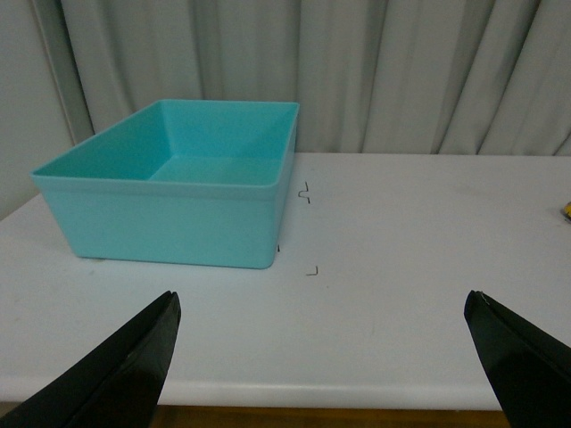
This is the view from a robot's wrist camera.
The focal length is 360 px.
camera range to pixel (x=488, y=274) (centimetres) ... 40.4
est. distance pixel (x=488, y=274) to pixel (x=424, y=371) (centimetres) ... 17.4
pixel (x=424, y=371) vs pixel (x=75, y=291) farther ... pixel (x=75, y=291)
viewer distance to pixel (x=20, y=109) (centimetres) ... 49.9
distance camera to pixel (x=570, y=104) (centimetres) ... 58.3
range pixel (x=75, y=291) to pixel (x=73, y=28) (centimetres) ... 41.7
